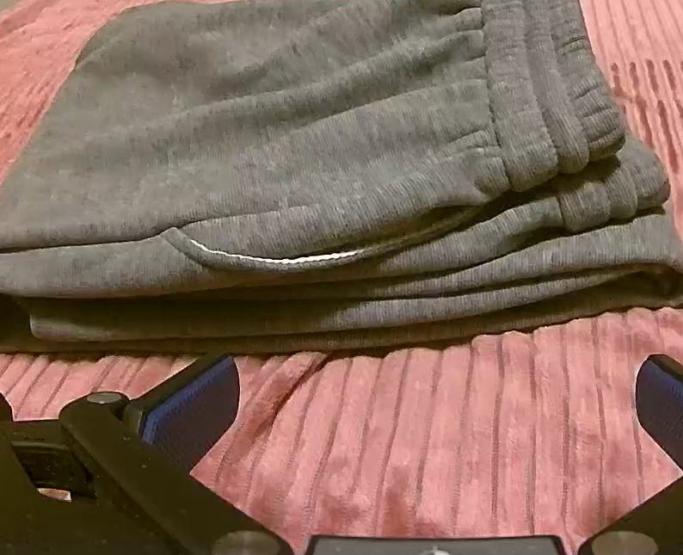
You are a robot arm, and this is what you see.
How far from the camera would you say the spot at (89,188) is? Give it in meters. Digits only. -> 0.291
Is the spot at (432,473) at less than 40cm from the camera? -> Yes.
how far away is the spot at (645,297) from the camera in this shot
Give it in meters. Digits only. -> 0.240
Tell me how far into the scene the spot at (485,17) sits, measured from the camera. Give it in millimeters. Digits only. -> 291
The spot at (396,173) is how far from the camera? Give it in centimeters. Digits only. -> 24.2
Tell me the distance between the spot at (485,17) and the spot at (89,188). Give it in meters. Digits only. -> 0.210
